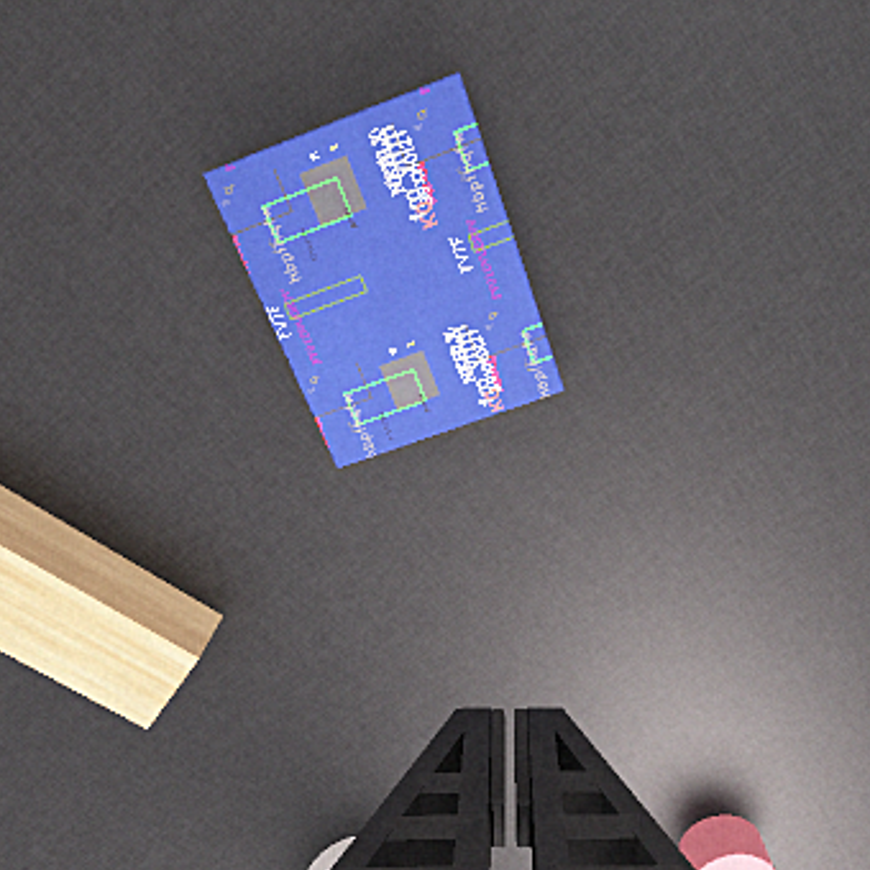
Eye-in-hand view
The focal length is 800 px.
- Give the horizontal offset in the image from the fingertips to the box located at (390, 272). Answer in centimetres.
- Best guess: 4.3 cm left.
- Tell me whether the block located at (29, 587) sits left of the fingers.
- Yes.
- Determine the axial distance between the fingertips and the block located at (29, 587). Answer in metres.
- 0.214 m ahead.
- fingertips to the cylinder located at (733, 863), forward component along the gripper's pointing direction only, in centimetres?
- 22.9 cm or so.
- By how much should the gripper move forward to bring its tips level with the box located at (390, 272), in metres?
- 0.234 m more.
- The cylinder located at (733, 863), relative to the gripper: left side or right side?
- For the cylinder located at (733, 863), it's right.
